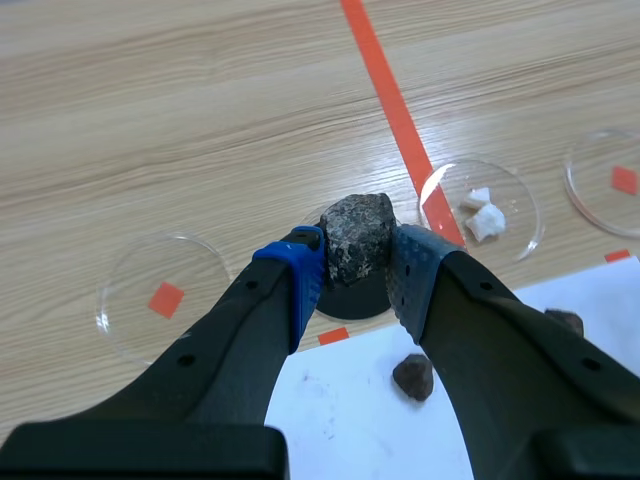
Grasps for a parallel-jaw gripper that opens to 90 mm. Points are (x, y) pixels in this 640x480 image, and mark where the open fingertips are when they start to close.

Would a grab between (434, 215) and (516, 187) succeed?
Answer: Yes

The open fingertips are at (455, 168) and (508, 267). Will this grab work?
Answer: Yes

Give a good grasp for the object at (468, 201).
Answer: [[464, 183], [498, 249]]

